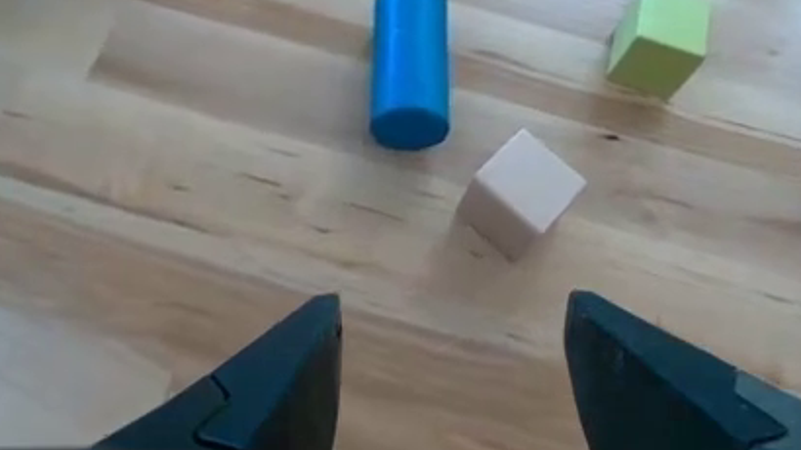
Question: Which side should I shove the plain wood cube @ column 526, row 186 from, left or right, so it slides out of the frame across the closer side edge?
[A] left
[B] right
Answer: [A] left

Question: In standard pixel coordinates, does the green cube @ column 665, row 30 have a larger x-coordinate than the blue cylinder @ column 413, row 26?
[A] yes
[B] no
Answer: [A] yes

Question: To drag the blue cylinder @ column 413, row 26 away from the green cube @ column 665, row 30, should I pull it leftward in the picture?
[A] yes
[B] no
Answer: [A] yes

